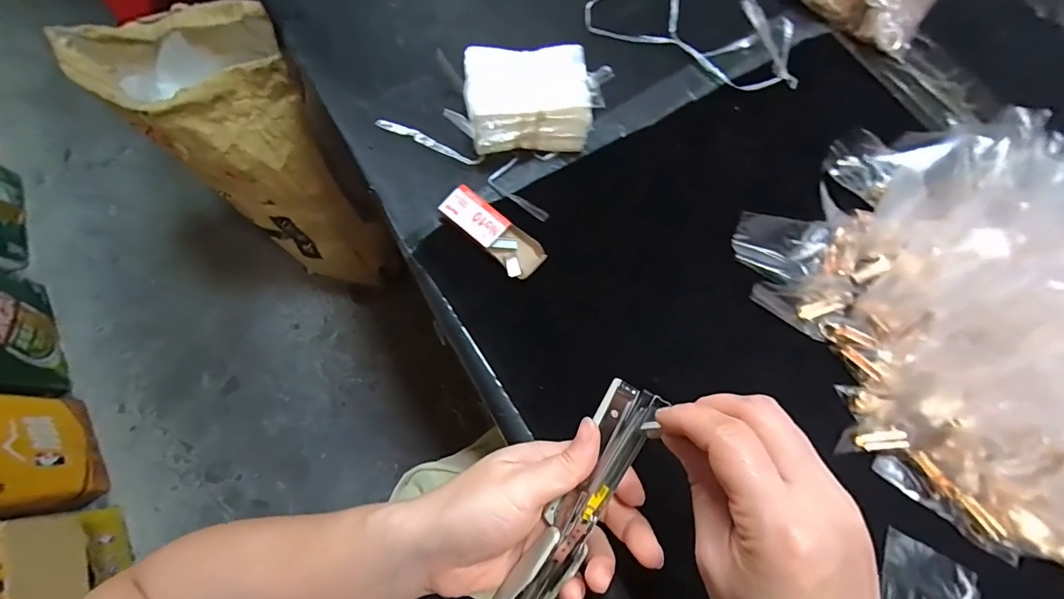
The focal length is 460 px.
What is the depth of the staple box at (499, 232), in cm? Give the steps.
Endpoints: (452, 191), (535, 270)
Real size ≈ 9.0 cm
Size in the image = sqrt((535 - 452)^2 + (270 - 191)^2) = 115 px
Distance = focal length * real size / size in the image = 460 * 9.0 / 115 = 36.0 cm
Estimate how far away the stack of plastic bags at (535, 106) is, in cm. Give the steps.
Endpoints: (463, 98), (591, 98)
Real size ≈ 10.6 cm
Size in the image = 591 - 463 = 128 px
Distance = focal length * real size / size in the image = 460 * 10.6 / 128 = 38.1 cm
